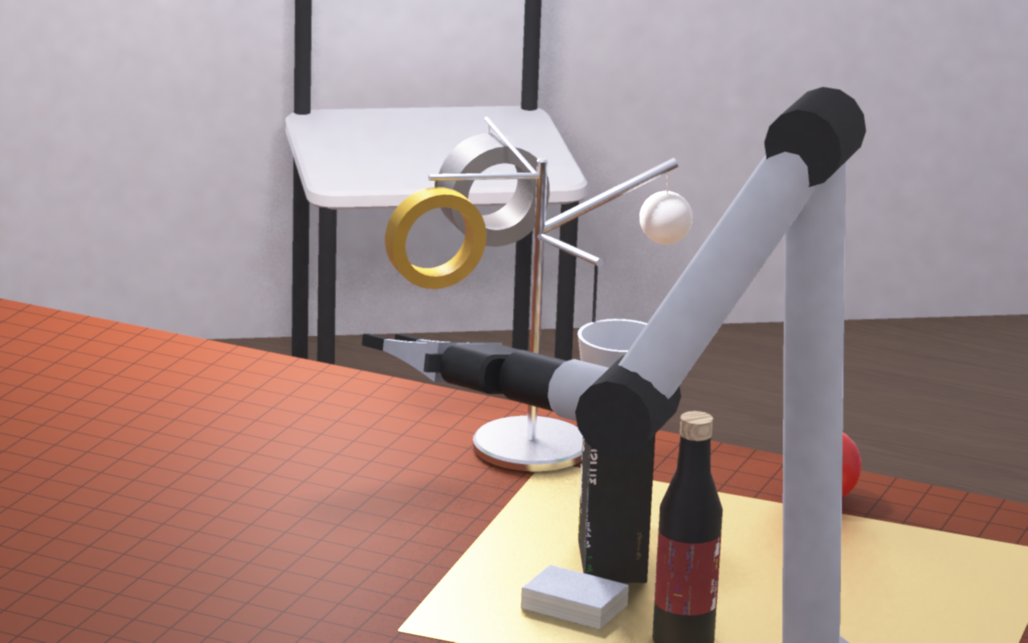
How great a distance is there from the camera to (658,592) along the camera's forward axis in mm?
3006

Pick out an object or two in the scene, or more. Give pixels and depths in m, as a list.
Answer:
- ball [666,218]: 3.375 m

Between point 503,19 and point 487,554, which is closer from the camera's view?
point 487,554

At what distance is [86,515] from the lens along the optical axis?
10.659 ft

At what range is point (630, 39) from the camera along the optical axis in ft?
17.784

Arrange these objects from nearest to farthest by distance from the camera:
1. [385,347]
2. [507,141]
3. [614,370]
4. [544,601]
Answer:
[614,370], [385,347], [544,601], [507,141]

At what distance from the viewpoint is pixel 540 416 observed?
3.492 m

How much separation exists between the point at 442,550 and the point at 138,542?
30.7cm

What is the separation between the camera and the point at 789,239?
2538 millimetres

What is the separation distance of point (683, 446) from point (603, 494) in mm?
177

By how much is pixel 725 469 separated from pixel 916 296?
2.343m

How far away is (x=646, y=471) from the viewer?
3.101 metres

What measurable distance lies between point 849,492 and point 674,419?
190.9cm

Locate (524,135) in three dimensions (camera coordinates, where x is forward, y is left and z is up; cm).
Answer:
(513.5, -1.8, 30.2)

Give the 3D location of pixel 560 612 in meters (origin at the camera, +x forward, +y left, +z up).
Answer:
(3.062, -0.046, -0.281)

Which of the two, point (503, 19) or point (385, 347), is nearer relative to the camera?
point (385, 347)

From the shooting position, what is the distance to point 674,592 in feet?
9.808

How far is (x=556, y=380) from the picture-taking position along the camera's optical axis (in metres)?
2.527
